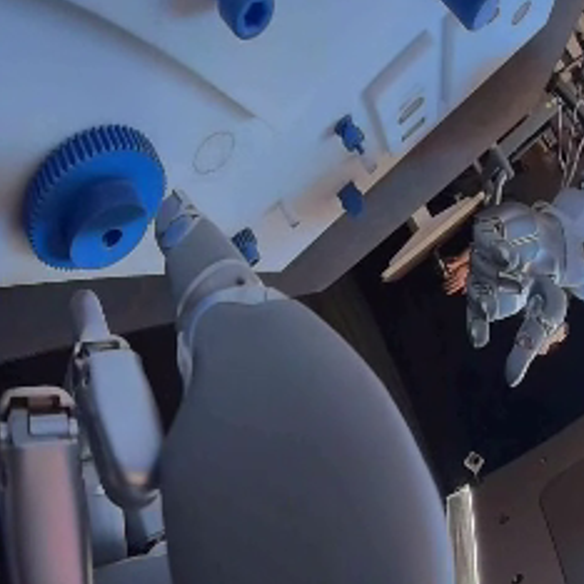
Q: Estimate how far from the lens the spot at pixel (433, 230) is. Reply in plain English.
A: The depth is 167.1 centimeters.
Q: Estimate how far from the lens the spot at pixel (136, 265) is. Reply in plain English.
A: The depth is 19.0 centimeters.
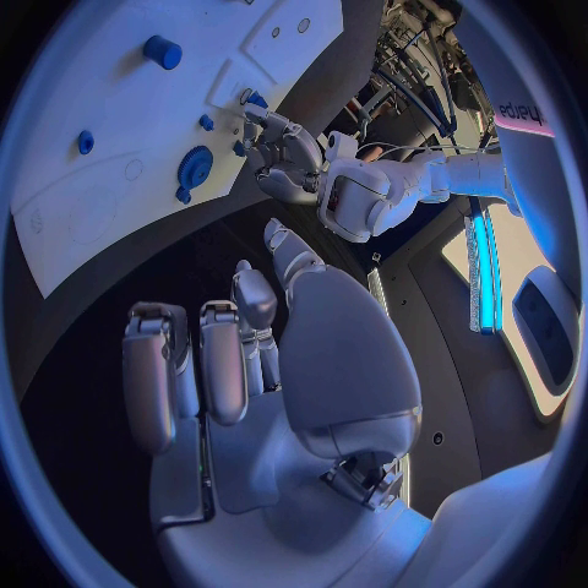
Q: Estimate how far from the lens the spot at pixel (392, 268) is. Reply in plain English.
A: The depth is 221.5 centimeters.
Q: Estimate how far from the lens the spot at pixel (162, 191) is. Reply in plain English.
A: The depth is 17.8 centimeters.
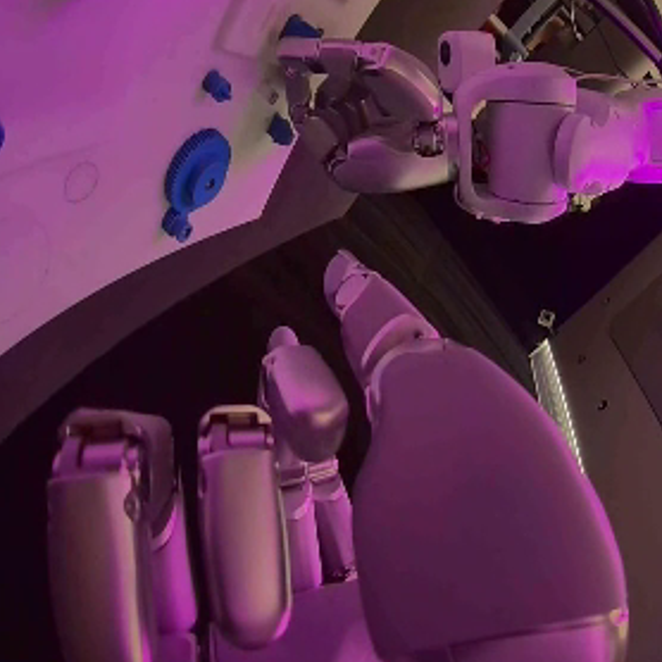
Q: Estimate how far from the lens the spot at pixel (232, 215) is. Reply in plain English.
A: The depth is 35.8 centimeters.
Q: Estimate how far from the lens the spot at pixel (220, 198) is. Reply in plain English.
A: The depth is 31.3 centimeters.
